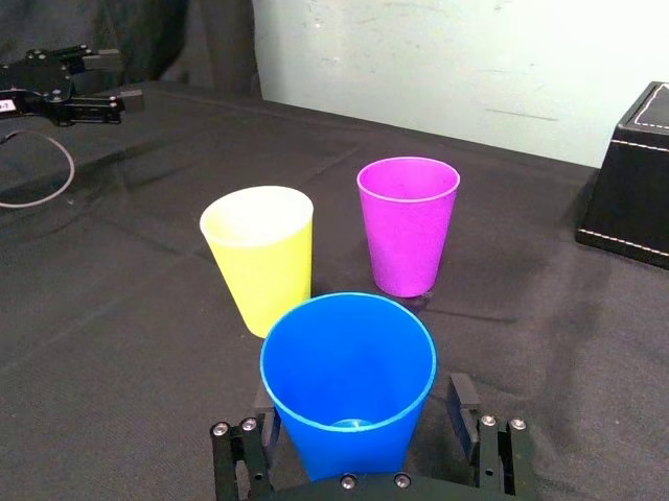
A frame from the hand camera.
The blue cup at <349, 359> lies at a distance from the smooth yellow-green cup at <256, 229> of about 112 mm.
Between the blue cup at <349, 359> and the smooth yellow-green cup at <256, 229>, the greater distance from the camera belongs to the smooth yellow-green cup.
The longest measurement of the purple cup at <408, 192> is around 97 mm.
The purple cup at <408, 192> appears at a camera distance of 294 mm.
